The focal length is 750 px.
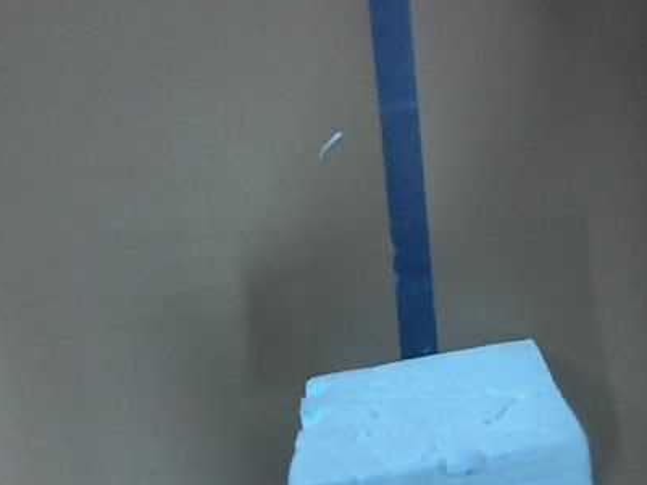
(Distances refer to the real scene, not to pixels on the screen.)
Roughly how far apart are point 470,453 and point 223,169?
3.56 inches

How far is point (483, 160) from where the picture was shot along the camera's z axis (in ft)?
0.59

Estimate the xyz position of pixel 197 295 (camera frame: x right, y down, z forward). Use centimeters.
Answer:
(-3.2, 1.4, 19.4)

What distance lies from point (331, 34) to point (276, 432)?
0.338 feet

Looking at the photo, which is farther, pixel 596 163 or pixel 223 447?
pixel 223 447

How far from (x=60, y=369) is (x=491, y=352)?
0.365 ft

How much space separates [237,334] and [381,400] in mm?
44

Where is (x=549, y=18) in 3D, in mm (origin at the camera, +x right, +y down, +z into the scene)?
(54, -54, 174)

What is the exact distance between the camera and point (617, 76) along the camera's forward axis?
175 mm

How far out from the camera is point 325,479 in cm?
14.8

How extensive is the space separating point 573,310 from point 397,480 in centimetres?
7.0

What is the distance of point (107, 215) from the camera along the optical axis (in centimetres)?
19.2

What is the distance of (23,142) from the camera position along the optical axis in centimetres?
19.0

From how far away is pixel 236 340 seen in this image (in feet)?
0.64

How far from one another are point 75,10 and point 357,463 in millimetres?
124

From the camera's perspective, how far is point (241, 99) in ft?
0.60

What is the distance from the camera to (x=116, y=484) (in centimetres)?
20.5

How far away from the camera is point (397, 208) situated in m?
0.18

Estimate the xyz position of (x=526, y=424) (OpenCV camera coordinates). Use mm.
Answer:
(41, 37, 150)
